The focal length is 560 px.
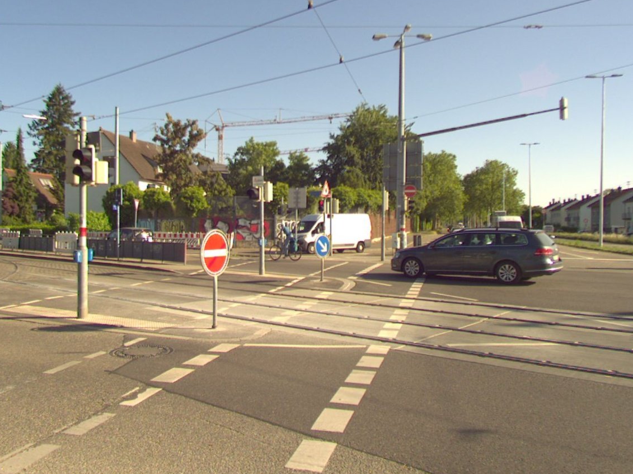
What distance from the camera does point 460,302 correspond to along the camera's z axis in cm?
1201

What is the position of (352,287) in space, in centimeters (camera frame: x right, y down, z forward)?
(89, 124, 1431)

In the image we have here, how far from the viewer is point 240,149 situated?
77.5 meters

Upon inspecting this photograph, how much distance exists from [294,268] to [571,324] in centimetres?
1329

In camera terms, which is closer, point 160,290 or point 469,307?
point 469,307

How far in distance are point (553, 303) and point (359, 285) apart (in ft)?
15.7

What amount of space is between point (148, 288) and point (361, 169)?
4707 centimetres

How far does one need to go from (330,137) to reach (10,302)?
53.2 m

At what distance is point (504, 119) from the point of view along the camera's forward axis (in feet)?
84.5

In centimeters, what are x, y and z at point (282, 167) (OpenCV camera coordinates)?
(-396, -757, 6271)

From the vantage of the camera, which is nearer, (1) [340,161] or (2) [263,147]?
(1) [340,161]

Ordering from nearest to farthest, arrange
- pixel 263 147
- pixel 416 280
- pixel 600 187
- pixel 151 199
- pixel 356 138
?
1. pixel 416 280
2. pixel 151 199
3. pixel 600 187
4. pixel 356 138
5. pixel 263 147

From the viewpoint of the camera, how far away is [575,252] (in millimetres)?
14889

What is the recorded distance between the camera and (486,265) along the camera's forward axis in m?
15.9

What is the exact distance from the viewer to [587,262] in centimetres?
1541

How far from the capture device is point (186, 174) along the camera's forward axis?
44.1 metres

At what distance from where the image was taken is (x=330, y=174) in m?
65.1

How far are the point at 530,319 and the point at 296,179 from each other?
5285 cm

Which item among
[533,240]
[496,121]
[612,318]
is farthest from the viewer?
[496,121]

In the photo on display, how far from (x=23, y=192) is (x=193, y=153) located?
44.1 meters

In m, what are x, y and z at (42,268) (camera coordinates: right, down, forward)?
(-10.55, 1.19, 20.53)

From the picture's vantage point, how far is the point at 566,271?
49.0ft

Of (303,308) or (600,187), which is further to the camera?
(600,187)
